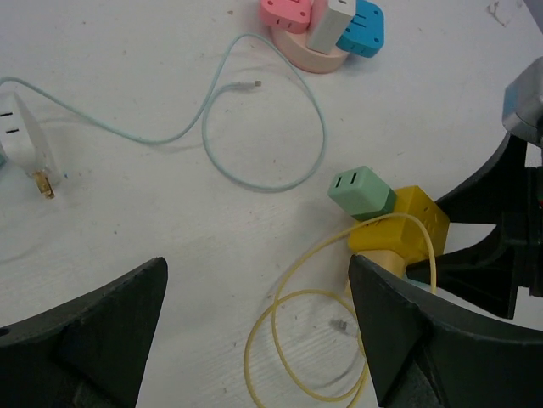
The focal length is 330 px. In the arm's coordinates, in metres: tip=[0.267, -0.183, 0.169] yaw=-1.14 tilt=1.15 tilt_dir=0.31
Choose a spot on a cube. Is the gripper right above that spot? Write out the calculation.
Cube: pixel (417, 223)
Where the gripper would land: (218, 284)
Offset right in the picture ≈ 0.148 m
Offset up in the picture ≈ 0.046 m
Picture right, in the arm's axes = (cos(yaw), sin(yaw)) = (cos(-1.14), sin(-1.14)) = (0.418, -0.909)
Picture up, in the arm's axes = (-sin(yaw), cos(yaw)) = (0.909, 0.418)
Move = offset right × picture right + offset up × picture up = 0.148 × (0.418, -0.909) + 0.046 × (0.909, 0.418) = (0.104, -0.115) m
New position = tip + move = (0.267, -0.183) + (0.104, -0.115) = (0.371, -0.298) m
Length of the move = √(0.104² + (-0.115)²) = 0.155 m
Lined up (within 0.02 m)? 0.155 ≥ 0.02, so no
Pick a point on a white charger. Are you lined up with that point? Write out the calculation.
White charger: pixel (25, 140)
Where the gripper would land: (218, 284)
Offset right in the picture ≈ -0.139 m
Offset up in the picture ≈ 0.085 m
Picture right, in the arm's axes = (cos(yaw), sin(yaw)) = (cos(-1.14), sin(-1.14)) = (0.418, -0.909)
Picture up, in the arm's axes = (-sin(yaw), cos(yaw)) = (0.909, 0.418)
Move = offset right × picture right + offset up × picture up = -0.139 × (0.418, -0.909) + 0.085 × (0.909, 0.418) = (0.019, 0.162) m
New position = tip + move = (0.267, -0.183) + (0.019, 0.162) = (0.286, -0.021) m
Length of the move = √(0.019² + 0.162²) = 0.163 m
Lined up (within 0.02 m)? 0.163 ≥ 0.02, so no
